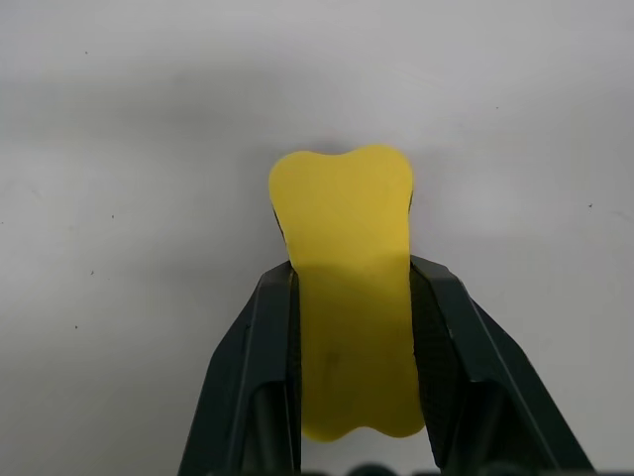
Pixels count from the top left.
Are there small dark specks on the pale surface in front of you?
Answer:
Yes, a few small dark specks are scattered on the pale surface.
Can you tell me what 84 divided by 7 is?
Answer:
84 divided by 7 is 12.
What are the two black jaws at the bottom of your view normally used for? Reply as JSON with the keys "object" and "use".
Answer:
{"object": "gripper jaws", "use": "grasping and holding objects"}
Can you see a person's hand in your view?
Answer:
No, no hand is visible.
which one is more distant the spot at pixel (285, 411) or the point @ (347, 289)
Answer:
The point @ (347, 289) is further.
